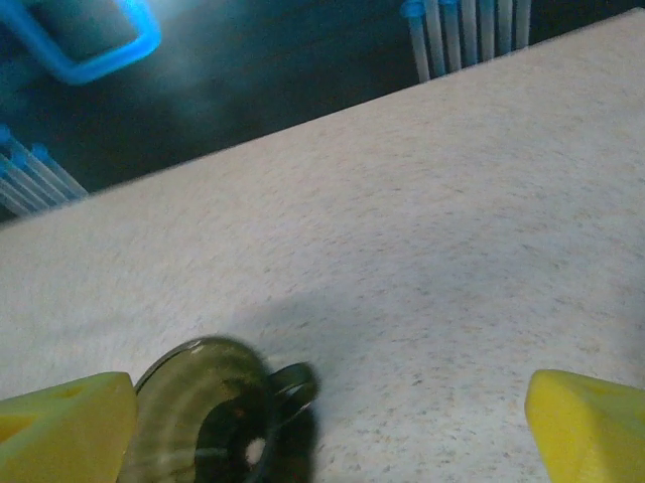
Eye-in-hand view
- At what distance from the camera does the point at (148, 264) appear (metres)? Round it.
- I'd estimate 0.44 metres.
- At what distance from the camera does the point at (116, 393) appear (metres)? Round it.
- I'd estimate 0.09 metres.
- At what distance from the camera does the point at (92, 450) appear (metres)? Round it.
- I'd estimate 0.08 metres.
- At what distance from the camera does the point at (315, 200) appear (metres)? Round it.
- I'd estimate 0.41 metres.
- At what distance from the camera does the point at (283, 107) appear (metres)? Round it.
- I'd estimate 0.49 metres.
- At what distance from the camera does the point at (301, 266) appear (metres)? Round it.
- I'd estimate 0.37 metres.
